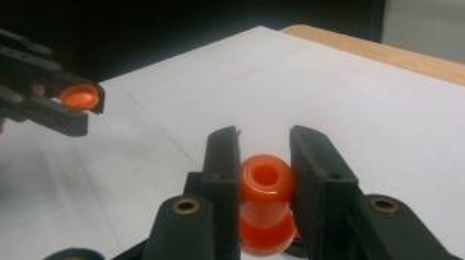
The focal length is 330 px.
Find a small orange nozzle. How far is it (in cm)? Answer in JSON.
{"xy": [79, 95], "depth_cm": 24.4}
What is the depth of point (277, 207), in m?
0.09
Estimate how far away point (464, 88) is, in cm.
37.2
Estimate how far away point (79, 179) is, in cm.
32.6
